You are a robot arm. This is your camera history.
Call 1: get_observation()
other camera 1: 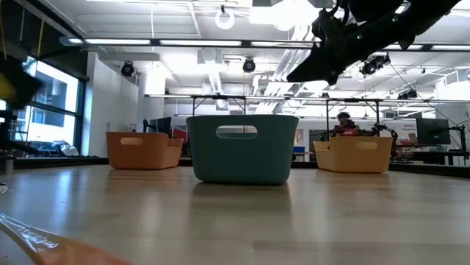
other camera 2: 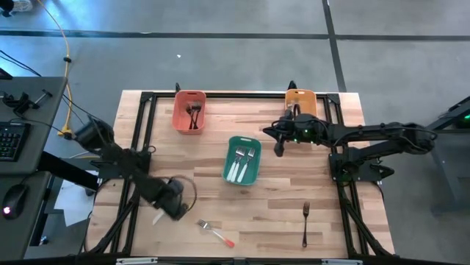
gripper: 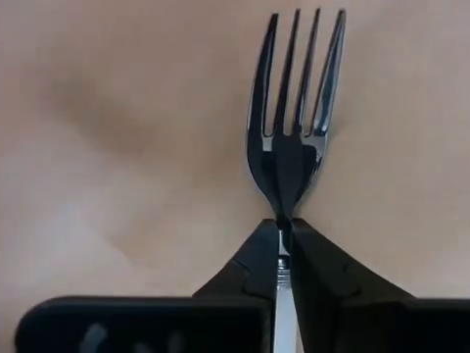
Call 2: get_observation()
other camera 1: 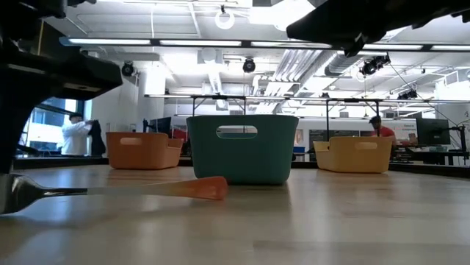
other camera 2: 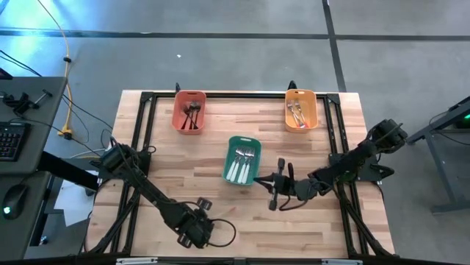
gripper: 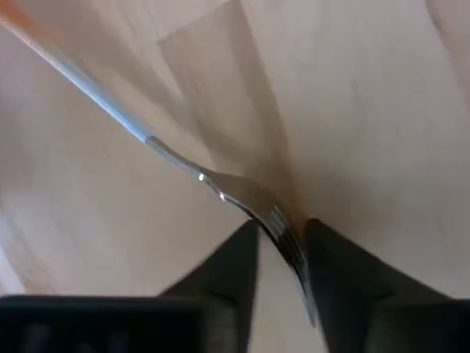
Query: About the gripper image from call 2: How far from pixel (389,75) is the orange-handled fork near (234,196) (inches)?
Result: 2.5 inches
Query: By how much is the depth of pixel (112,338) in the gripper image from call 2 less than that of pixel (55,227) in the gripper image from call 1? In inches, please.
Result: 2.9 inches
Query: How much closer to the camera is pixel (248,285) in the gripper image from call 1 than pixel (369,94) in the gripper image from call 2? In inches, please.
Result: 1.4 inches
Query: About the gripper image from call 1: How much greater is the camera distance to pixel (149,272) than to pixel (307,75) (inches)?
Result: 1.3 inches
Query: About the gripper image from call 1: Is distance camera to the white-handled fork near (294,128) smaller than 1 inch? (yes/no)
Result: no
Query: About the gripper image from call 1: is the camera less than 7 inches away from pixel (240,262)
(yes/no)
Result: yes
